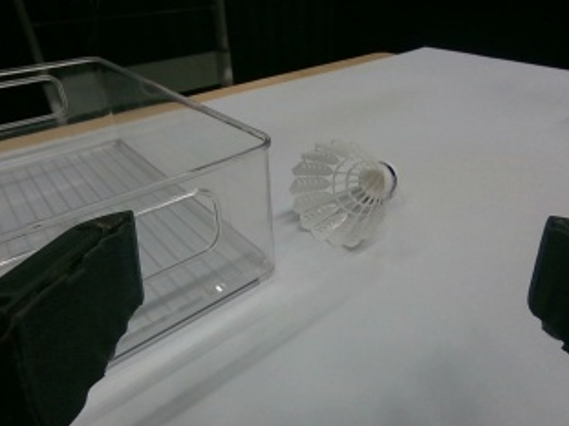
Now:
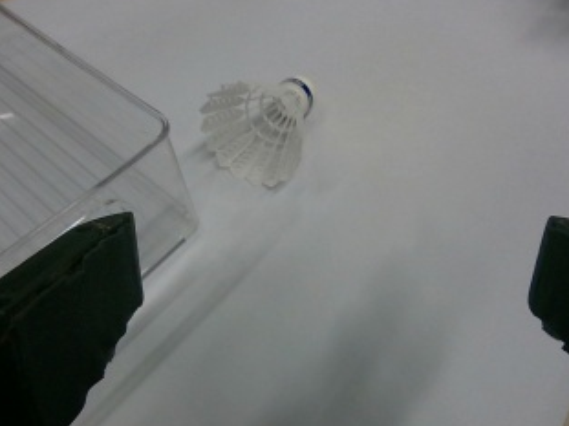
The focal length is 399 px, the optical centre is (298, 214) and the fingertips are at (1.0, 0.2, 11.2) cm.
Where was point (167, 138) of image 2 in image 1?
[266, 150]
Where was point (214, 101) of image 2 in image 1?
[306, 164]
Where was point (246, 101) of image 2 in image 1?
[334, 173]
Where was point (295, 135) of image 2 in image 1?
[378, 209]
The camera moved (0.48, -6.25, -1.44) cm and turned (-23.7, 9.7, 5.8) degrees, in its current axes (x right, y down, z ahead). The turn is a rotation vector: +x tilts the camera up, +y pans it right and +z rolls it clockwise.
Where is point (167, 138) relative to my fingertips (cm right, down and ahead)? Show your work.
Match in image 1: (266, 150)
Lens distortion: small
Corrected for the turn = (266, 150) rotated by (23.7, -9.7, -5.8) degrees = (166, -41)
Shift in y = -41 - 138 = -179 px
Pixels from centre = -41 - 214 = -255 px
Depth = (focal length * move down - pixels from centre * move ahead) / shift = (399 * (-6.25) - (-255) * (-1.44)) / (-179) = (-2493.75 - 367.2) / (-179) = -2860.95 / (-179) = 16.0 cm
Right of the camera = (x - centre x) * depth / focal length = (167 - 298) * 16.0 / 399 = -5.3 cm
Down from the camera = (y - centre y) * depth / focal length = (138 - 214) * 16.0 / 399 = -3.0 cm
From the fingertips = (right, down, depth) - fingertips = (-5.3, -3.0, 16.0) - (1.0, 0.2, 11.2) = (-6.3, -3.2, 4.8) cm
Between the fingers? no
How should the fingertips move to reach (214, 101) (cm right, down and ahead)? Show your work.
Match in image 1: (306, 164)
Lens distortion: small
Corrected for the turn = (306, 164) rotated by (23.7, -9.7, -5.8) degrees = (217, -23)
Shift in y = -23 - 101 = -124 px
Pixels from centre = -23 - 214 = -237 px
Depth = (focal length * move down - pixels from centre * move ahead) / shift = (399 * (-6.25) - (-237) * (-1.44)) / (-124) = (-2493.75 - 341.28) / (-124) = -2835.03 / (-124) = 22.9 cm
Right of the camera = (x - centre x) * depth / focal length = (214 - 298) * 22.9 / 399 = -4.8 cm
Down from the camera = (y - centre y) * depth / focal length = (101 - 214) * 22.9 / 399 = -6.5 cm
From the fingertips = (right, down, depth) - fingertips = (-4.8, -6.5, 22.9) - (1.0, 0.2, 11.2) = (-5.8, -6.7, 11.7) cm
Between the fingers? no
